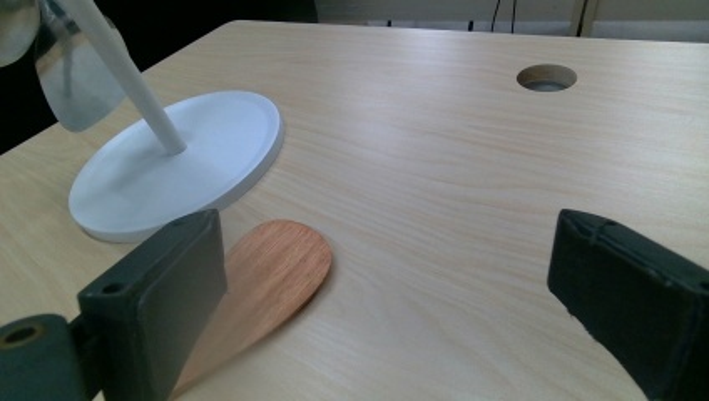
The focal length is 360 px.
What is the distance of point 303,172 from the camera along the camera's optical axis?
1.002ft

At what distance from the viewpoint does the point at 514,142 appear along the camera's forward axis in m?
0.278

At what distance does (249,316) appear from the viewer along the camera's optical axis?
0.212 metres

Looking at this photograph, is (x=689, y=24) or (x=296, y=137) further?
(x=689, y=24)

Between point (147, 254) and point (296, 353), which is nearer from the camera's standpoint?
point (147, 254)

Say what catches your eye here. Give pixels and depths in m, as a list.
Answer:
- wooden spatula [268,284]: 0.225 m
- shiny utensil bowl [71,79]: 0.298 m

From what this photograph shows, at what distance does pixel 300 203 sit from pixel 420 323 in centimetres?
13.1

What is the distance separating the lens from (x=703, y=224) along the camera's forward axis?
20.1cm

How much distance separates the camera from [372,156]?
302 mm

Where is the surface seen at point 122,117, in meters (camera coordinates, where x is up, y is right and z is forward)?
(0.105, -0.294, 0.460)

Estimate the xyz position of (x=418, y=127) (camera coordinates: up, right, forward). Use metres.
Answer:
(0.062, 0.056, 0.316)

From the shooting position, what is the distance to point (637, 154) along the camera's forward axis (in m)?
0.245

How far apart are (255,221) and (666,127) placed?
30.6 cm

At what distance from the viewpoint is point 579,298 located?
0.083 metres

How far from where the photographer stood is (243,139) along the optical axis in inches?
13.42

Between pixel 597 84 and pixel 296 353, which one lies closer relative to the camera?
pixel 296 353

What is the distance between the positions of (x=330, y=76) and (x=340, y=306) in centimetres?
29.1

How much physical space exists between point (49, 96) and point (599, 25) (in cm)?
147.6
